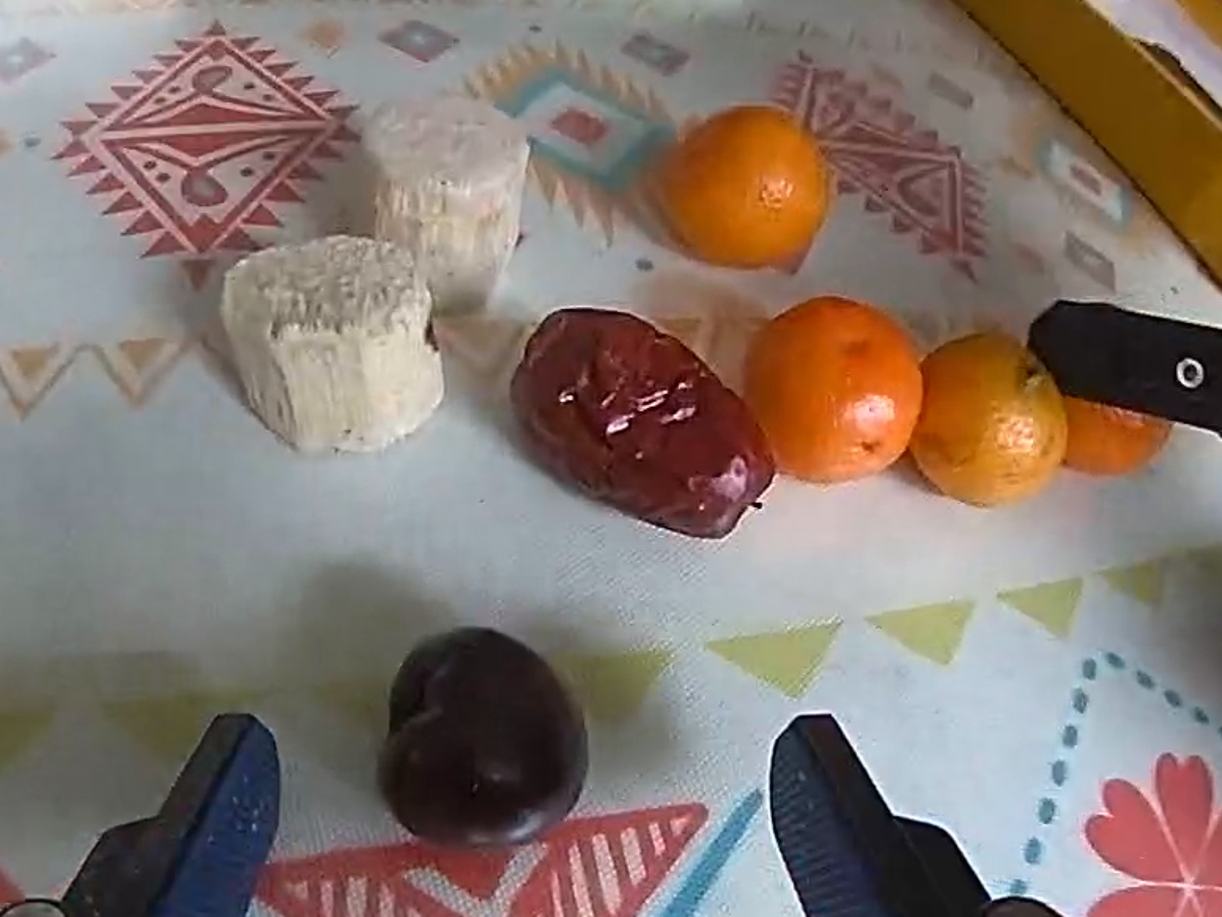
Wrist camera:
Reading the picture like a line of English text, which of the small orange fruit @ (830, 386) or the dark round fruit @ (490, 749) would you reach first?
[A] the small orange fruit
[B] the dark round fruit
Answer: [B]
Moving from the dark round fruit @ (490, 749) to the small orange fruit @ (830, 386), does the horizontal pixel coordinate increase?
[A] no
[B] yes
Answer: [B]
A curtain is lowered over the photo from its top edge. Which of the small orange fruit @ (830, 386) or the dark round fruit @ (490, 749) gets covered first?
[A] the dark round fruit
[B] the small orange fruit
Answer: [B]
